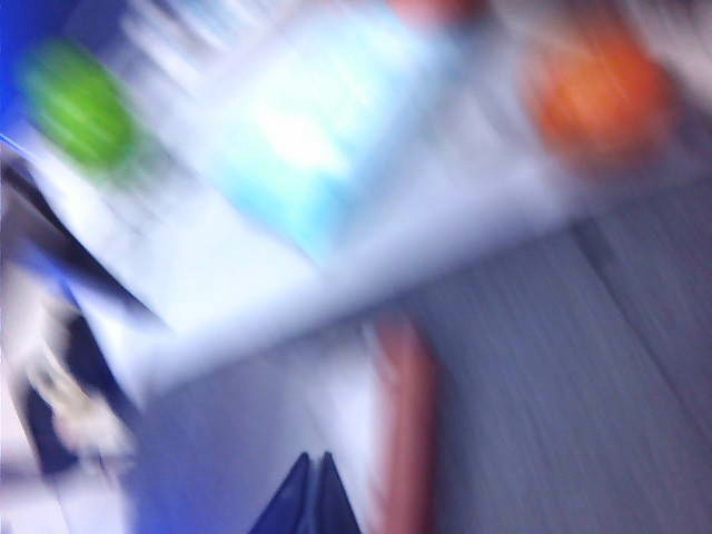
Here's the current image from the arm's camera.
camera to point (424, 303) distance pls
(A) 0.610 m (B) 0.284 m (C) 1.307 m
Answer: (B) 0.284 m
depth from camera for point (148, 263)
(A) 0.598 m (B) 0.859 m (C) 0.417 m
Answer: (C) 0.417 m
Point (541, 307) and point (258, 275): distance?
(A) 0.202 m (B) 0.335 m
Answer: (A) 0.202 m
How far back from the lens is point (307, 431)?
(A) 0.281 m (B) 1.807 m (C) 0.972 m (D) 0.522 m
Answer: (A) 0.281 m
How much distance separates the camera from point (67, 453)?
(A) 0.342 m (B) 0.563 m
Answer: (A) 0.342 m
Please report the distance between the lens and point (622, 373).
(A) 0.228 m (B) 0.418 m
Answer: (A) 0.228 m
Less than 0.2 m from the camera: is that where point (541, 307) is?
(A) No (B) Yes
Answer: (A) No
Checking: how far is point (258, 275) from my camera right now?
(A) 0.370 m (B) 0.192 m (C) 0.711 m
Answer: (A) 0.370 m
